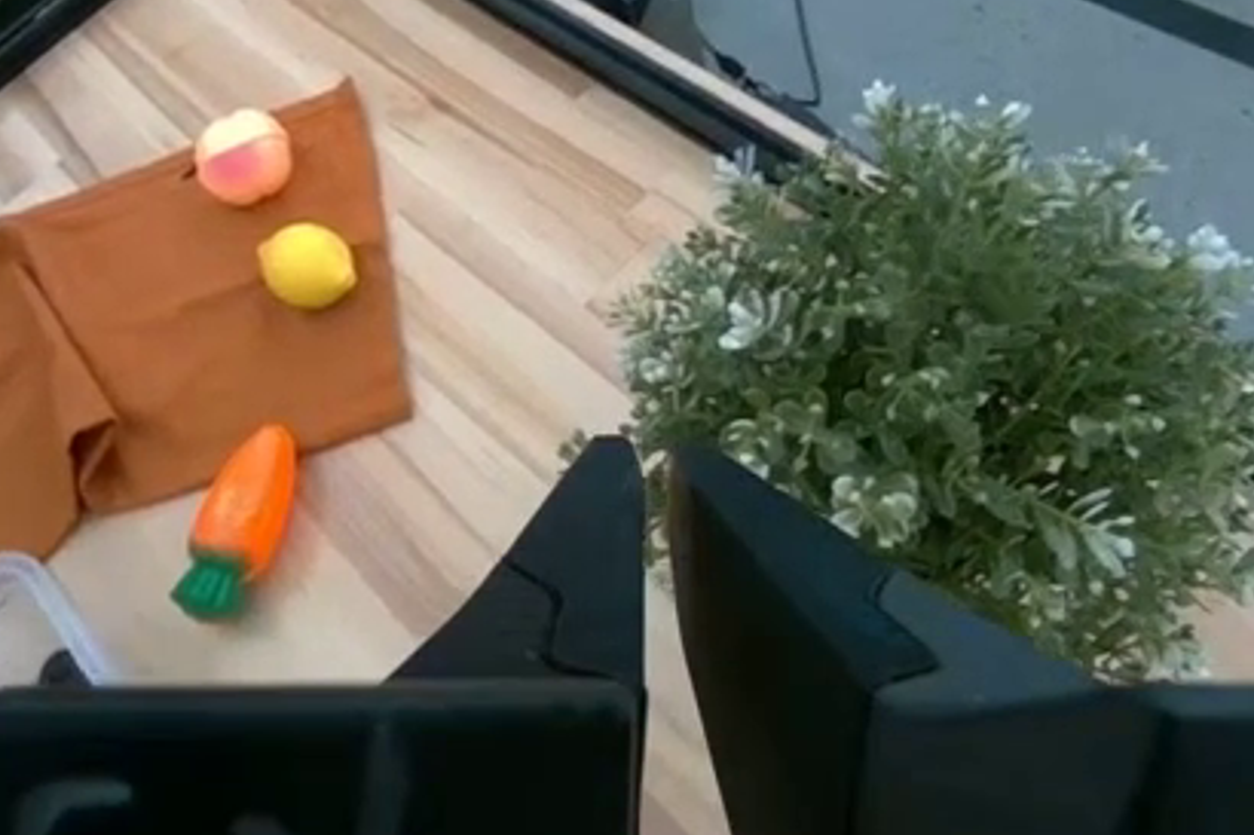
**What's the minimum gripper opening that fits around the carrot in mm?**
40 millimetres

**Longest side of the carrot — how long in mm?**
93 millimetres

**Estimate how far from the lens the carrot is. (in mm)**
445 millimetres

